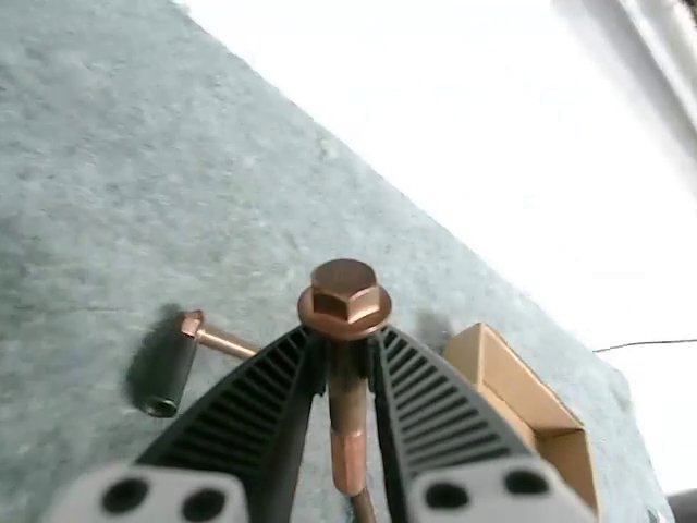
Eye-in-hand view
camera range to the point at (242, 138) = 364 mm
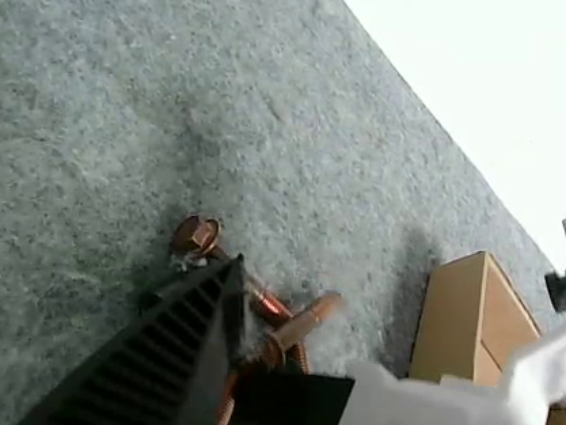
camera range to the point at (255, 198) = 290 mm
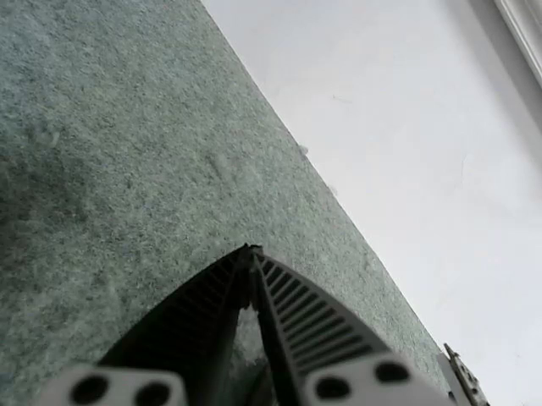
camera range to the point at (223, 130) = 343 mm
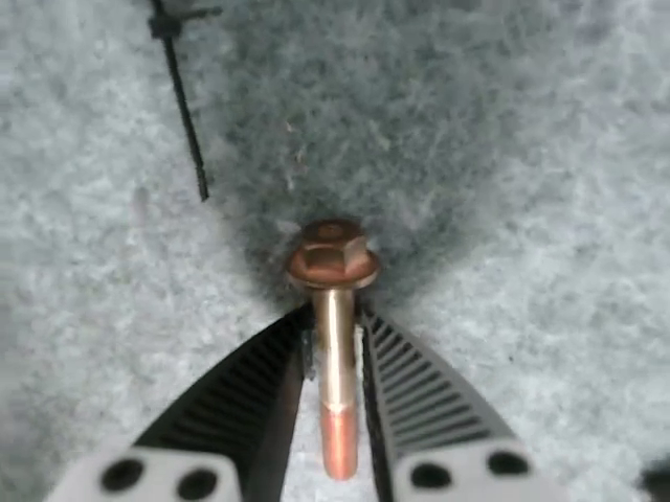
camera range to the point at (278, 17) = 91 mm
